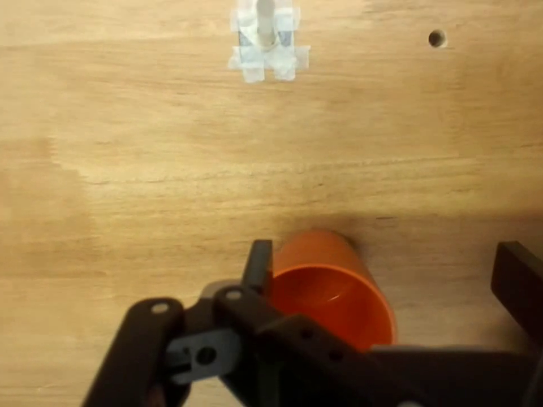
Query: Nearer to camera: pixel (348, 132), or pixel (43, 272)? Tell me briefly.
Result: That would be pixel (348, 132).
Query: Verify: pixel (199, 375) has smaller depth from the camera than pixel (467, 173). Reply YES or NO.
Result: YES
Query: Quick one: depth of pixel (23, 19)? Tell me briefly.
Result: It's roughly 26.1 cm from the lens.
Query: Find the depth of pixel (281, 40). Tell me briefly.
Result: About 24.4 cm from the camera.
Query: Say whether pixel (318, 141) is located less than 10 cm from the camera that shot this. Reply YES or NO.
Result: NO
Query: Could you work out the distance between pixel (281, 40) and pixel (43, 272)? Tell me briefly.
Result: Around 23.2 cm, point to point.
